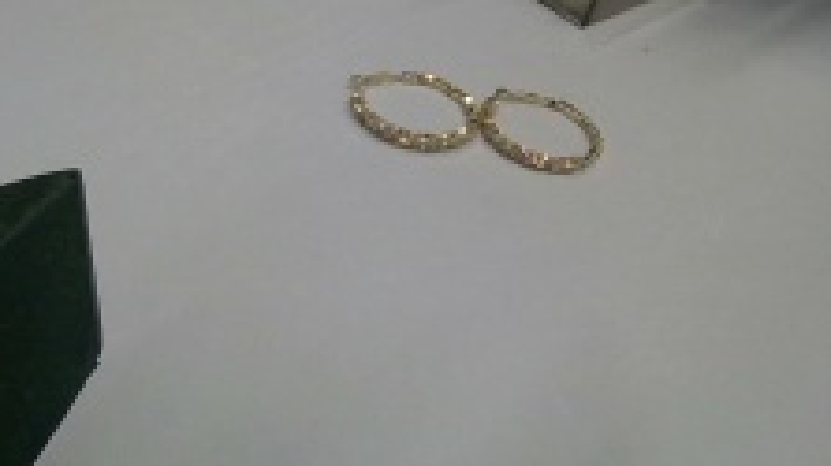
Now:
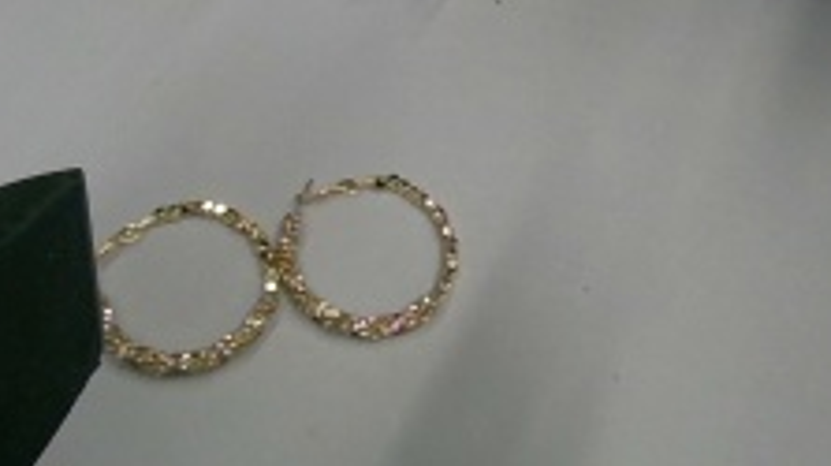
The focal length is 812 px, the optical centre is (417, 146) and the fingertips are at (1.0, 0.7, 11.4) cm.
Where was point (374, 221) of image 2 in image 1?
[546, 120]
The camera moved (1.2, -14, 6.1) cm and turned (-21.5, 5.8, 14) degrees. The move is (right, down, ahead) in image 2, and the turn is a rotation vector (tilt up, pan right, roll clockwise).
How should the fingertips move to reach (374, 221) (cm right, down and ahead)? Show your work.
Same point in image 1: (546, 120)
Lens distortion: small
With the camera's turn undone = (546, 120) rotated by (21.5, -5.8, -14) degrees = (420, -223)
Disparity in y = -223 - 221 = -444 px
Pixels from centre = -223 - 146 = -369 px
Depth = (focal length · move down - pixels from centre · move ahead) / disparity = (812 · (-14) - (-369) · 6.1) / (-444) = (-11368 - (-2250.9)) / (-444) = -9117.1 / (-444) = 20.5 cm
Right of the camera = (x - centre x) · depth / focal length = (374 - 417) · 20.5 / 812 = -1.1 cm
Down from the camera = (y - centre y) · depth / focal length = (221 - 146) · 20.5 / 812 = 1.9 cm
From the fingertips = (right, down, depth) - fingertips = (-1.1, 1.9, 20.5) - (1.0, 0.7, 11.4) = (-2.1, 1.2, 9.1) cm
Would the fingertips close on that exact spot? no
